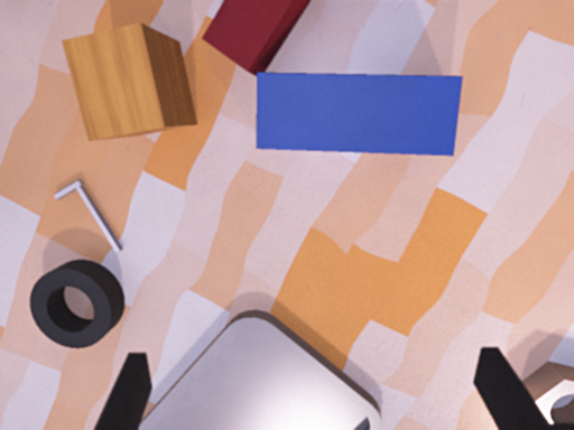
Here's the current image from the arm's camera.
[request] Which of these is closer to the viewer: the hex key near 92,207 or the block near 358,113?
[reply] The block
[request] How far does the nut near 551,388 lie from the point of view of this shot in millimeters?
[reply] 253 mm
[request] How much is the distance from pixel 355,218 to pixel 558,243 in millimeters?
[reply] 119 mm
[request] What distance separates pixel 323,225 from the camera in millimeters?
[reply] 265 mm
[request] Looking at this photo, what's the depth of pixel 355,218 in millimeters?
[reply] 262 mm
[request] please estimate depth for pixel 572,317
Measure in millimeters.
[reply] 262 mm
